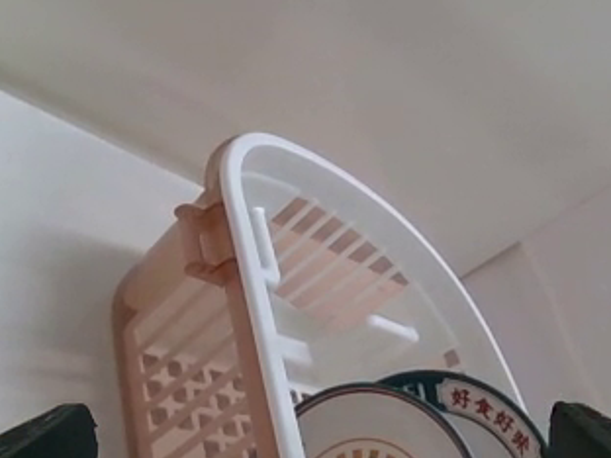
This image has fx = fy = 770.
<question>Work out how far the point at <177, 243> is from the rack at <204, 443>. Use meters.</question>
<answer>about 0.129 m</answer>
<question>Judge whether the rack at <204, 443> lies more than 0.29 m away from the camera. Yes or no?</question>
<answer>yes</answer>
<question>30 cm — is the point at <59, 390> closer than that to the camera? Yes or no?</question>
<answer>no</answer>
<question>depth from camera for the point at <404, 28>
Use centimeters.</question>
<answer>about 69.0 cm</answer>
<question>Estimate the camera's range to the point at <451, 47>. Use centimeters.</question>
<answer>about 72.1 cm</answer>
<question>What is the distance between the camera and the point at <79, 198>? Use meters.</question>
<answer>about 0.629 m</answer>
